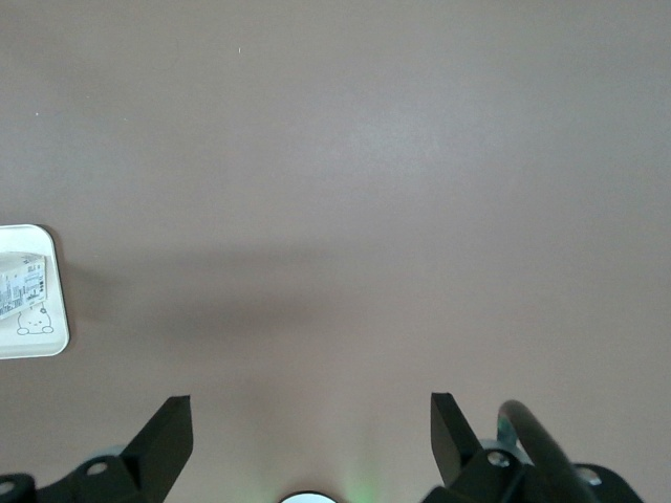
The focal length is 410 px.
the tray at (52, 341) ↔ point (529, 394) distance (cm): 81.1
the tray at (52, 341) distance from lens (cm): 66.5
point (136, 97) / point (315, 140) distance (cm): 27.8
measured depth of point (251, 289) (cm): 66.2
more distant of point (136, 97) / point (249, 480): point (249, 480)
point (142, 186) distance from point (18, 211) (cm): 20.3
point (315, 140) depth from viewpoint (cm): 62.5
